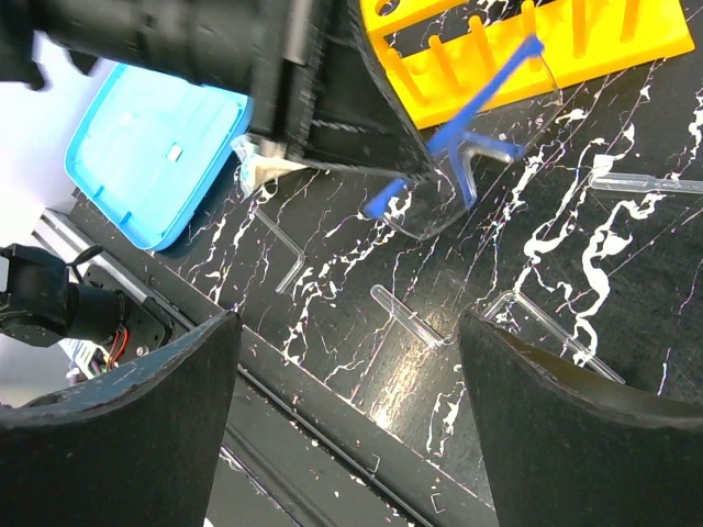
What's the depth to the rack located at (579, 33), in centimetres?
31.1 centimetres

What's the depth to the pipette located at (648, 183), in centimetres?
29.0 centimetres

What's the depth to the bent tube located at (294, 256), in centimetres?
42.7 centimetres

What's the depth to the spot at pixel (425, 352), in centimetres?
34.0 centimetres

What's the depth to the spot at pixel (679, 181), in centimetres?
28.3 centimetres

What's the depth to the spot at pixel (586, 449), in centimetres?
6.8 centimetres

